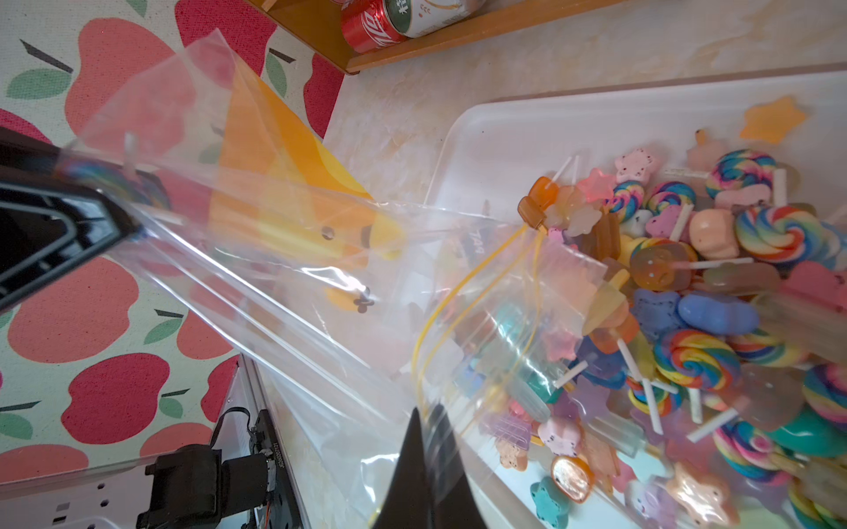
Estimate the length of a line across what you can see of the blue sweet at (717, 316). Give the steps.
Real size ≈ 1.5 cm
Opposite edges: (715, 334), (721, 294)
Size in the image = √((721 − 715)² + (334 − 294)²) = 40 px
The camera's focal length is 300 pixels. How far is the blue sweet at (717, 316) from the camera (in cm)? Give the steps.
Depth = focal length × real size ÷ size in the image = 300 × 1.5 ÷ 40 = 11.2 cm
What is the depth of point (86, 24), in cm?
39.9
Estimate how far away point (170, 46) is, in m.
0.455
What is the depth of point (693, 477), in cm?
13.3
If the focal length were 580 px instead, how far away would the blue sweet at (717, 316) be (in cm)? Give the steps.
Depth = focal length × real size ÷ size in the image = 580 × 1.5 ÷ 40 = 21.8 cm
